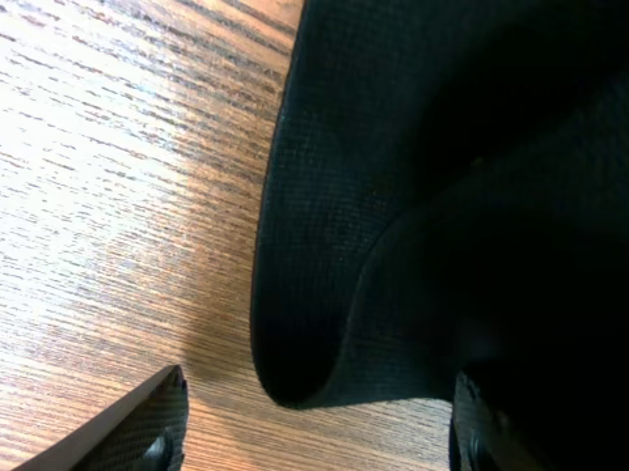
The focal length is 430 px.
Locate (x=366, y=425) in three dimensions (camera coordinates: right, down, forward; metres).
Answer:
(0.014, 0.051, 0.112)

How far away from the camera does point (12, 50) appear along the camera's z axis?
6.2cm

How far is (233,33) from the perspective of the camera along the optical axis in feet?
0.196

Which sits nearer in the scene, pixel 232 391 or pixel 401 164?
pixel 401 164

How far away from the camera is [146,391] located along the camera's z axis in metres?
0.078

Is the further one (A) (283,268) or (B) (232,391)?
(B) (232,391)

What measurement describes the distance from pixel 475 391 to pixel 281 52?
2.76 inches

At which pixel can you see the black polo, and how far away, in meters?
(455, 196), 0.075 meters

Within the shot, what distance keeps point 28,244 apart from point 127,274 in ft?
0.063

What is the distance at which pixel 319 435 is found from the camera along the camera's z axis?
4.54 inches

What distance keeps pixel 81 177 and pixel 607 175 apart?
9.1 centimetres

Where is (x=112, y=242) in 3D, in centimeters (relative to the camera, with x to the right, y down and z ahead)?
(-3.8, 0.1, 8.1)

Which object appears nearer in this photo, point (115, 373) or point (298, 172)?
point (298, 172)

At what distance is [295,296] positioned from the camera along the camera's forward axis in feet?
0.281

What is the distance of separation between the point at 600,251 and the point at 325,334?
57 mm

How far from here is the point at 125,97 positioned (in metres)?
0.066

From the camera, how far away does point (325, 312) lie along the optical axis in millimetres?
88

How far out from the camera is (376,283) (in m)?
0.085
